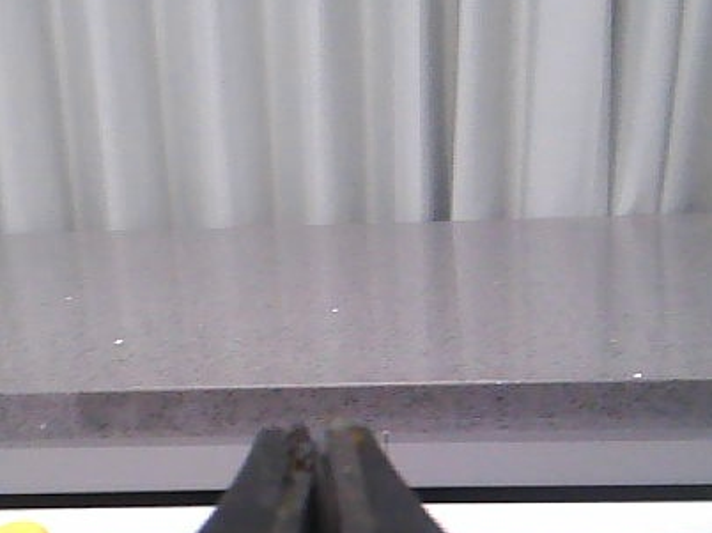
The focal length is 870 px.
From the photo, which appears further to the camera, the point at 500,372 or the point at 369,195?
the point at 369,195

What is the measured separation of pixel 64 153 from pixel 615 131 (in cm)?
76.5

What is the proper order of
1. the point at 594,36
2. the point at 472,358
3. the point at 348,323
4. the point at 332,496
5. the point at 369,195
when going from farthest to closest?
the point at 369,195 → the point at 594,36 → the point at 348,323 → the point at 472,358 → the point at 332,496

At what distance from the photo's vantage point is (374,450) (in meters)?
0.109

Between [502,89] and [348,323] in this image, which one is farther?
[502,89]

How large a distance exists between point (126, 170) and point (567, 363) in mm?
760

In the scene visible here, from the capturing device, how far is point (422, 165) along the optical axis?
3.948 feet

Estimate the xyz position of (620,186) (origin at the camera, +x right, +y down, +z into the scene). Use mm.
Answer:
(361, -109, 1217)

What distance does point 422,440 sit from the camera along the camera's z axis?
62.9 cm

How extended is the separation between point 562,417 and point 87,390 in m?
0.338

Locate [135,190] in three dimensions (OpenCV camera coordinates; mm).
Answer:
(-309, -107, 1205)

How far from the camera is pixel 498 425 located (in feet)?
2.033

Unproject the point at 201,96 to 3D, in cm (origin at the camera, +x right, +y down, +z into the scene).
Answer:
(-21.1, -23.1, 117.9)

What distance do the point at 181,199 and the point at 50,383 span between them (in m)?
0.631

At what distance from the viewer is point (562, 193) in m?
1.210

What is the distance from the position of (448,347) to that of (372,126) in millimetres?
605

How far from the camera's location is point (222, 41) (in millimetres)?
1158

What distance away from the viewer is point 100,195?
122.8 cm

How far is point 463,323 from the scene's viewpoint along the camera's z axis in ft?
2.420

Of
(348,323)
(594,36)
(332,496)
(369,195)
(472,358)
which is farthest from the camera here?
(369,195)

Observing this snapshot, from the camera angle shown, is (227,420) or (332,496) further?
(227,420)

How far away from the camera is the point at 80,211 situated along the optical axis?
1.245 metres
